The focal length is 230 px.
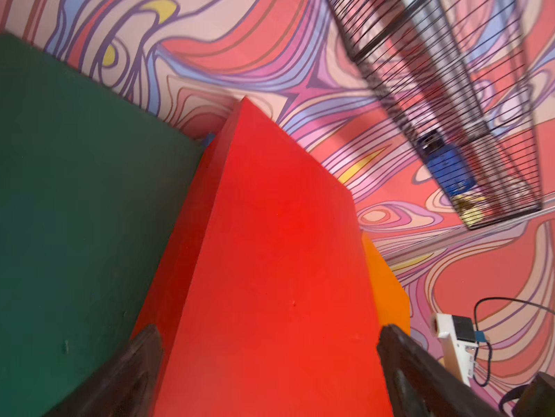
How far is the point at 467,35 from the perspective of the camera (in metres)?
0.343

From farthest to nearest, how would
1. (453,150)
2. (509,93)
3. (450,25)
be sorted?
(509,93) → (450,25) → (453,150)

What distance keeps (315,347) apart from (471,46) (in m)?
0.450

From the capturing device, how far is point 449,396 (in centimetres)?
6.4

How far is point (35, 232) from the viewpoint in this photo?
0.639ft

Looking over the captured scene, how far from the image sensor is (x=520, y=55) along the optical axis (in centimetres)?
37.3

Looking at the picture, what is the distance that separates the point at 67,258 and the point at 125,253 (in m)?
0.047

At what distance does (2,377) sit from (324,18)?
1.509 feet

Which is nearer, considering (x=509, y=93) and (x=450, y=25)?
(x=450, y=25)

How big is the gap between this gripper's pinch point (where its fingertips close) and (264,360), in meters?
0.092

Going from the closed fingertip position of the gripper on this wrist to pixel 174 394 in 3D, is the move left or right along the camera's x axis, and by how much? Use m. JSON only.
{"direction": "left", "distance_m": 0.051}

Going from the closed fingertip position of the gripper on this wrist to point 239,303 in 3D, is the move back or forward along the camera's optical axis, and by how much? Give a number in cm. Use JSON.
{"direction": "forward", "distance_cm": 8.0}

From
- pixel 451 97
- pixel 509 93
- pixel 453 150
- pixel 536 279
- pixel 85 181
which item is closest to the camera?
pixel 85 181

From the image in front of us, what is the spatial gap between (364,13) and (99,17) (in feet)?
1.137

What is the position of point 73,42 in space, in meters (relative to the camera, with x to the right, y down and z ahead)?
(-0.279, -0.212, 0.302)

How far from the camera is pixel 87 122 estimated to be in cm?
26.7

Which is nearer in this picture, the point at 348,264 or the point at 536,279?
the point at 348,264

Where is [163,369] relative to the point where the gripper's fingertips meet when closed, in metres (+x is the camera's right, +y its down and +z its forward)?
(-0.058, 0.033, 0.030)

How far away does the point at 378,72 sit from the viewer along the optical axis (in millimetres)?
380

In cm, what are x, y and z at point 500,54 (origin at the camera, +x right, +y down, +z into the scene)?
(34.0, -22.1, 36.8)

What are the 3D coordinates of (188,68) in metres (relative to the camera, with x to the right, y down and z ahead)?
(-0.135, -0.198, 0.344)

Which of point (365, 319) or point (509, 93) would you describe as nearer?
point (365, 319)

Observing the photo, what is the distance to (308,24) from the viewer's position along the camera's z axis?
0.318m

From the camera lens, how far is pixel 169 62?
33.4cm

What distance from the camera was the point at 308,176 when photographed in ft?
1.124

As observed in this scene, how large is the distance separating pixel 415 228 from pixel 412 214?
0.265 feet

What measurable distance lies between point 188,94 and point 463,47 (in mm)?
428
